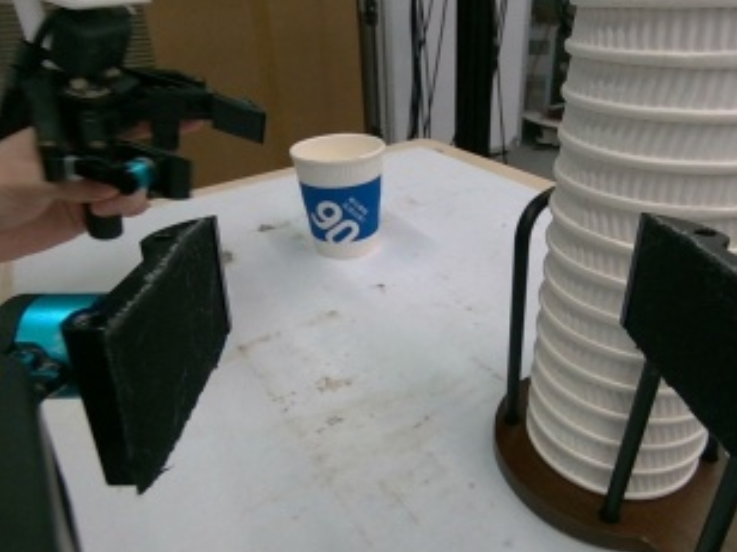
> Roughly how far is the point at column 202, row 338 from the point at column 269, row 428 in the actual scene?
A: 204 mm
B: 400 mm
A
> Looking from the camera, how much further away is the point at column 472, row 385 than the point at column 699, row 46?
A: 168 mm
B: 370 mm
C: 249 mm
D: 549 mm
A
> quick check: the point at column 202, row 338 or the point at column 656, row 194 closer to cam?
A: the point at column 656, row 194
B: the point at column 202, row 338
B
